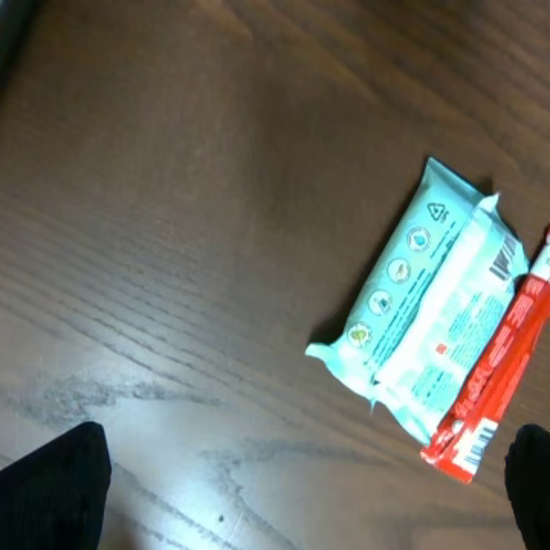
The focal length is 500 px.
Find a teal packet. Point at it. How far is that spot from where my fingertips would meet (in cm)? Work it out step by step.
Where the fingertips would meet: at (299, 451), depth ≈ 9.5 cm
Teal packet: at (439, 291), depth ≈ 25.3 cm
Ahead = object depth − fingertip depth = 25.3 − 9.5 = 15.8 cm
Right of the fingertips ≈ 7.0 cm
Down from the fingertips ≈ -2.6 cm
Straight-line distance = √(ahead² + right² + down²) = √(15.8² + 7.0² + (-2.6)²) = 17.5 cm
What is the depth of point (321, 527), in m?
0.285
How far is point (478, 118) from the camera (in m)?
0.272
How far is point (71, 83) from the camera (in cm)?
24.5
